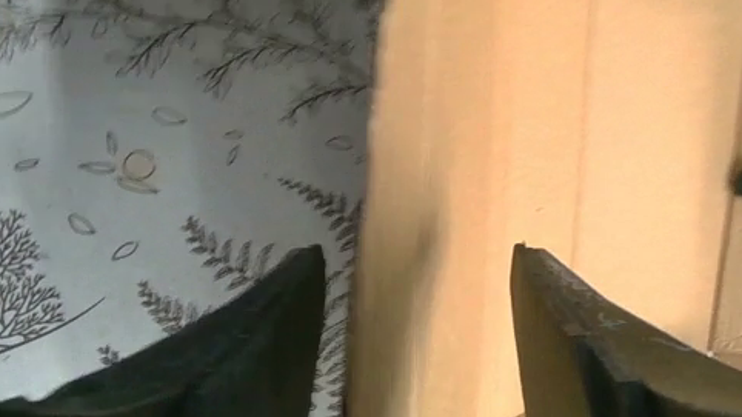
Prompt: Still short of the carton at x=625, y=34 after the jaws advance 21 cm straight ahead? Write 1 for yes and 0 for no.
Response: 0

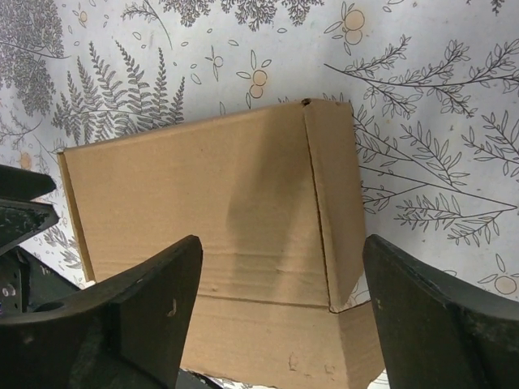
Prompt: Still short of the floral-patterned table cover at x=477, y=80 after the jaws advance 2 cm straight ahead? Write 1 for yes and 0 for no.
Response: 1

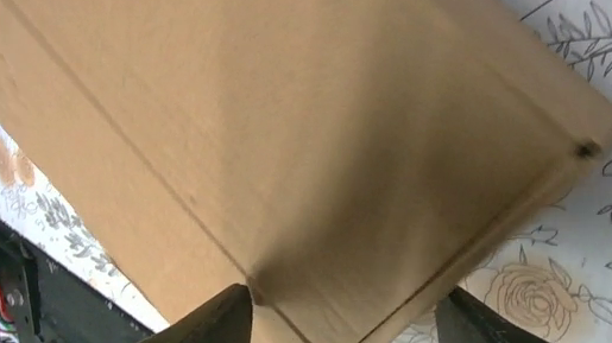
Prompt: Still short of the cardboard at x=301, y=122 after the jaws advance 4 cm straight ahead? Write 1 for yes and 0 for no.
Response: 0

